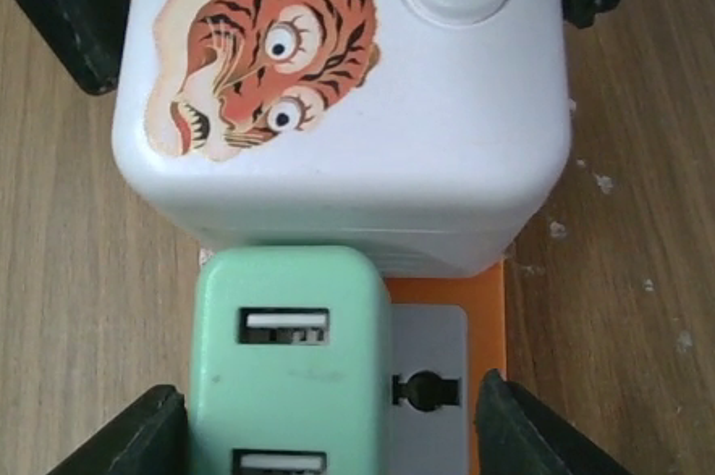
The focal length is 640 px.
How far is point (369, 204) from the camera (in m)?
0.075
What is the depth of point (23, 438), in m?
0.156
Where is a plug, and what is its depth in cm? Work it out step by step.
Position in the image: (291, 320)
Edges: (190, 398), (389, 408)
Span in pixels = sqrt((389 - 190)**2 + (408 - 398)**2) = 199 px
Real span ~ 2.6 cm
Depth = focal length * real span / span in pixels = 640 * 2.6 / 199 = 8.4 cm
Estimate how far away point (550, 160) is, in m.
0.072
